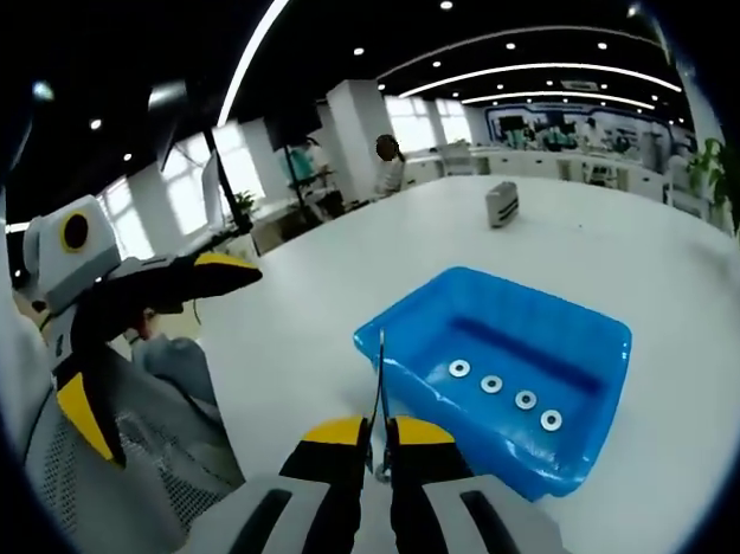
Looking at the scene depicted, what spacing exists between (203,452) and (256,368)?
0.12 m

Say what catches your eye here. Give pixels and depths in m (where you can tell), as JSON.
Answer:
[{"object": "thin tweezers", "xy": [380, 379]}, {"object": "blue container", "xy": [509, 373], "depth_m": 0.158}]

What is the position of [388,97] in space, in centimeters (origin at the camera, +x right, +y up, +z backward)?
(38.4, 398.2, -448.2)

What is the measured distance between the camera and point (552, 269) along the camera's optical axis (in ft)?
0.86

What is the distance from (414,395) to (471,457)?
0.06 metres

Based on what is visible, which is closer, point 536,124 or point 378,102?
point 378,102

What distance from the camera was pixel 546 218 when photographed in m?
0.41

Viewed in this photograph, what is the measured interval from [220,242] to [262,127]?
429.2 cm

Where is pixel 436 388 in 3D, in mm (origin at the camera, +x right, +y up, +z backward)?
(49, -83, -168)

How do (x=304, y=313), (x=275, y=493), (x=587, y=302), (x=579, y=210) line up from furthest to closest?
(x=579, y=210)
(x=304, y=313)
(x=587, y=302)
(x=275, y=493)

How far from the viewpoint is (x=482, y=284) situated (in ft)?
0.65

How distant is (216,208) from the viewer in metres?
0.66

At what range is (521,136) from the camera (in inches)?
158.01

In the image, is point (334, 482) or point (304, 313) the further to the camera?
point (304, 313)

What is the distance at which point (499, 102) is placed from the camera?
4.81 metres

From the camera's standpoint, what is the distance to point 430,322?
20.8cm

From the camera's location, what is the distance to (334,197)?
2.49 m

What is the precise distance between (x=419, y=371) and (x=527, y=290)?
0.348 feet
